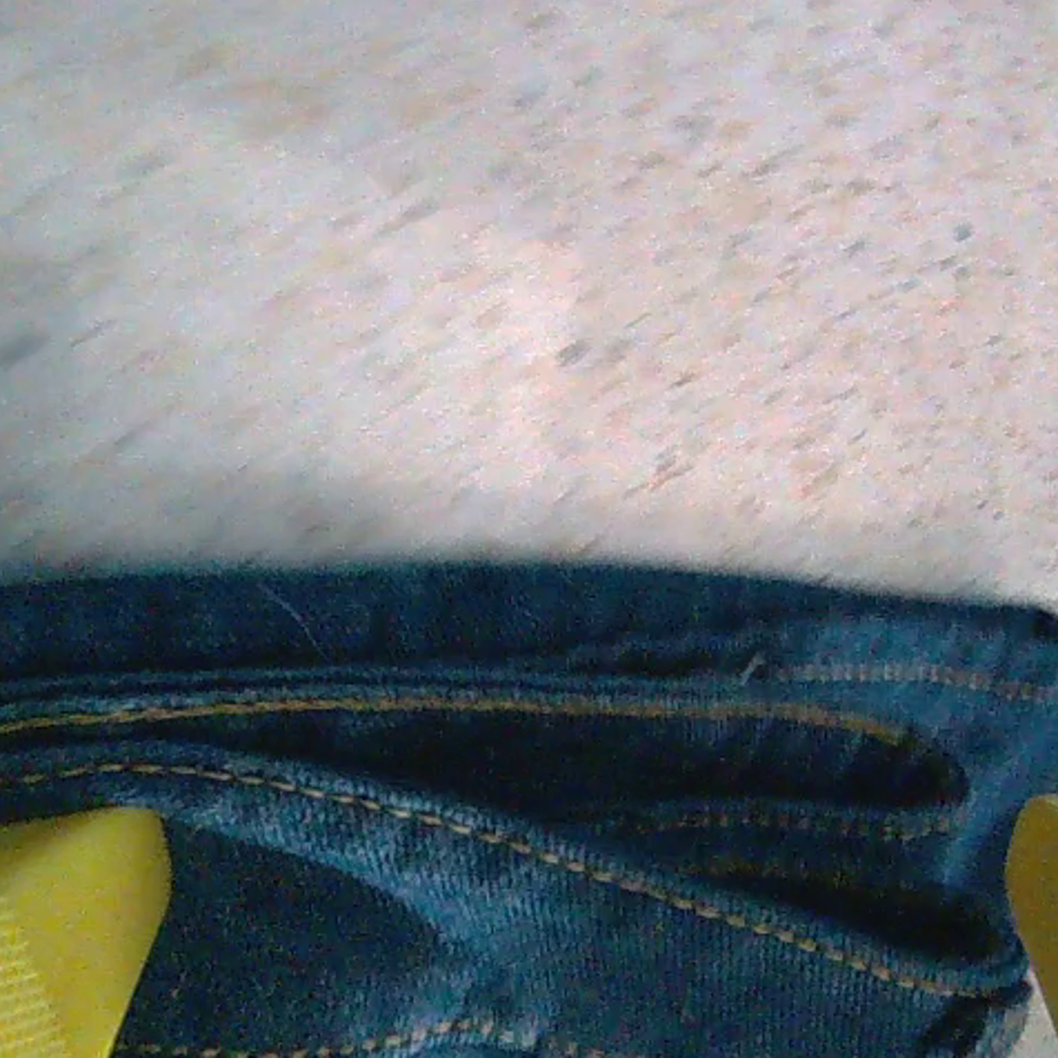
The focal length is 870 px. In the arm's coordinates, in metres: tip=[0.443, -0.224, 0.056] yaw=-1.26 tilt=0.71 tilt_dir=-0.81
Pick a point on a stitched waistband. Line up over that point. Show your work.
Stitched waistband: pixel (523, 759)
Going straight down, the gripper lands at: (439, 742)
Offset right in the image: about 0.013 m
Offset up in the image: about -0.005 m
Image right, in the arm's axes = (cos(yaw), sin(yaw)) = (cos(-1.26), sin(-1.26)) = (0.306, -0.952)
Image up, in the arm's axes = (-sin(yaw), cos(yaw)) = (0.952, 0.306)
Move = offset right * image right + offset up * image up = 0.013 * (0.306, -0.952) + (-0.005) * (0.952, 0.306) = (-0.001, -0.014) m
Target = tip + move = (0.443, -0.224) + (-0.001, -0.014) = (0.442, -0.238) m
Length of the move = sqrt((-0.001)^2 + (-0.014)^2) = 0.014 m
Lined up before moving (within 0.02 m)? 0.014 < 0.02, so yes
